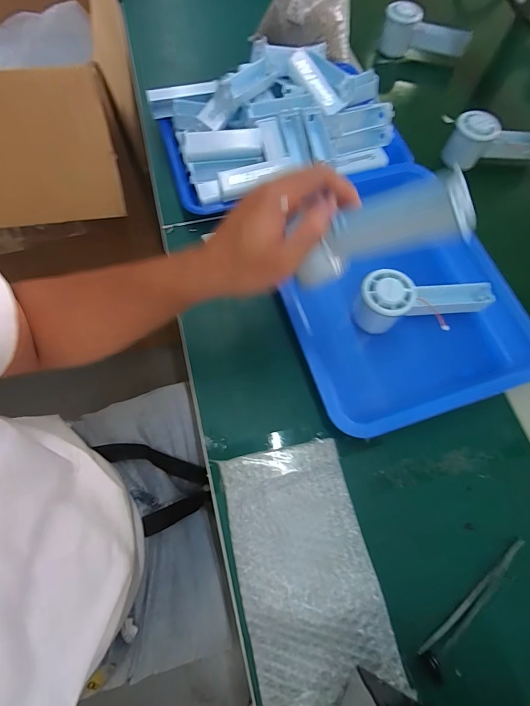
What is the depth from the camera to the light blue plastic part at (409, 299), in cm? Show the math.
Edge pixels: (352, 307), (494, 297)
True size parallel to the image plane: about 16.7 cm
Apparent size = sqrt((494 - 352)^2 + (307 - 297)^2) = 142 px
Focal length: about 350 px
Depth = focal length * true size / apparent size = 350 * 16.7 / 142 = 41.2 cm
